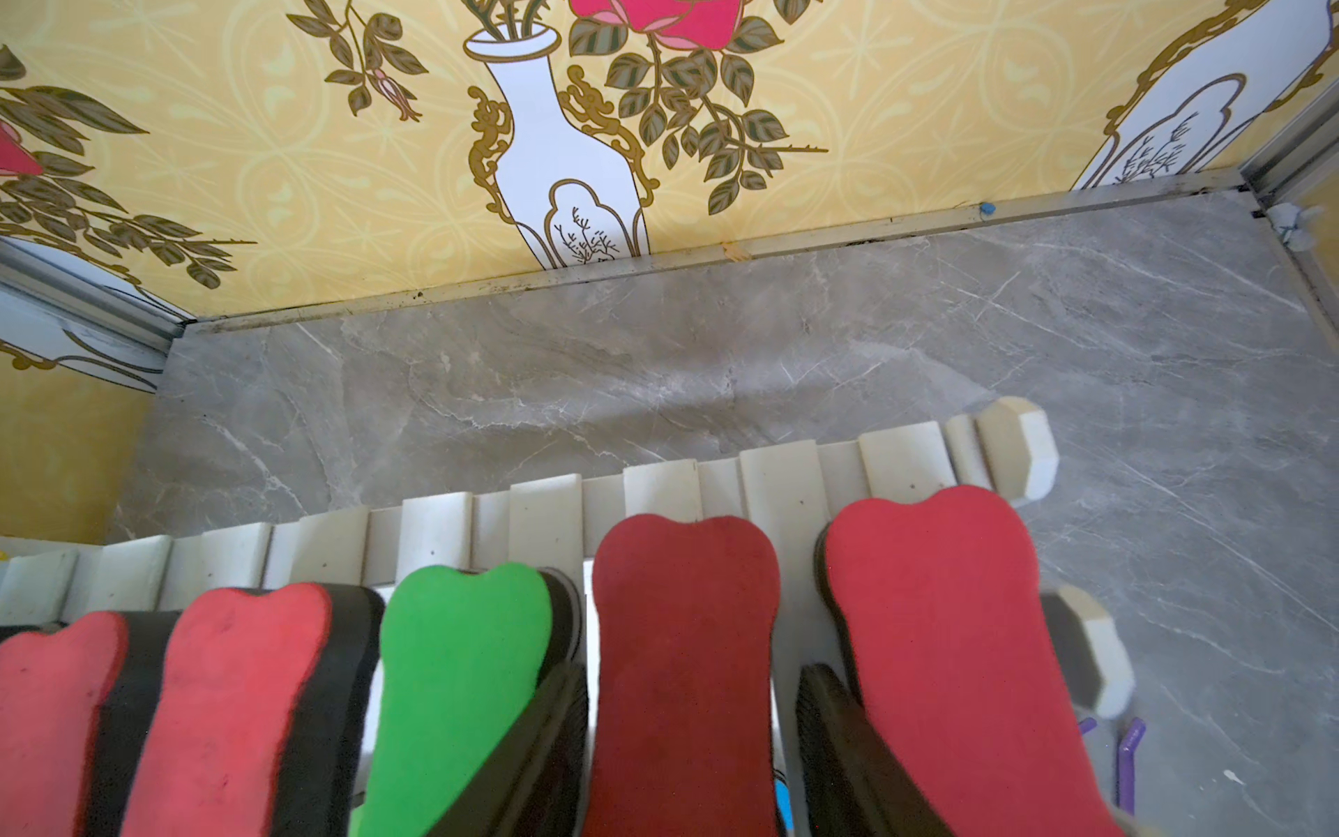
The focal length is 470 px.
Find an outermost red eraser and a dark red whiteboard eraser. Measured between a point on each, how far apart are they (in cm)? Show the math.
Outermost red eraser: at (934, 637), depth ≈ 8.5 cm
Dark red whiteboard eraser: at (681, 624), depth ≈ 9.1 cm
Offset in the image plane ≈ 4.6 cm
Depth offset = 9.1 - 8.5 = 0.6 cm
Total distance = √(offset in the image plane² + depth offset²) = √(4.6² + 0.6²) = 4.6 cm
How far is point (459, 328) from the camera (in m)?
0.50
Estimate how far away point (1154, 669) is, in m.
0.33
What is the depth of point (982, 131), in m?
0.41
